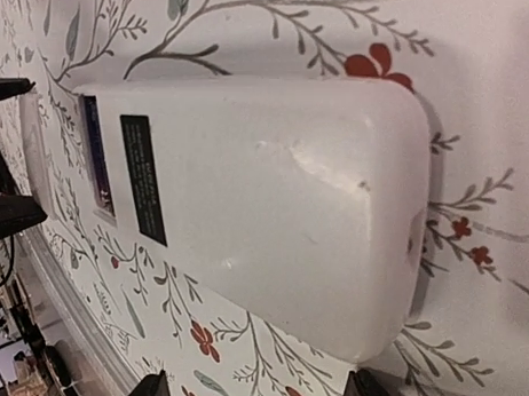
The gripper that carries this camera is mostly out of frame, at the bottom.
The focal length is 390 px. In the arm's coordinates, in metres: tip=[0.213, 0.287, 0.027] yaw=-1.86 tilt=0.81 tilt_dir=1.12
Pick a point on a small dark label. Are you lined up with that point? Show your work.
Small dark label: at (136, 125)
Going straight down, the gripper lands at: (305, 356)
Offset right in the image ≈ -0.042 m
Offset up in the image ≈ 0.065 m
Image right, in the arm's axes = (cos(yaw), sin(yaw)) = (cos(-1.86), sin(-1.86)) = (-0.285, -0.958)
Image up, in the arm's axes = (-sin(yaw), cos(yaw)) = (0.958, -0.285)
Move = offset right × image right + offset up × image up = -0.042 × (-0.285, -0.958) + 0.065 × (0.958, -0.285) = (0.074, 0.022) m
Target = tip + move = (0.213, 0.287) + (0.074, 0.022) = (0.287, 0.309) m
Distance to move = √(0.074² + 0.022²) = 0.077 m
Lined up (within 0.02 m)? 0.077 ≥ 0.02, so no
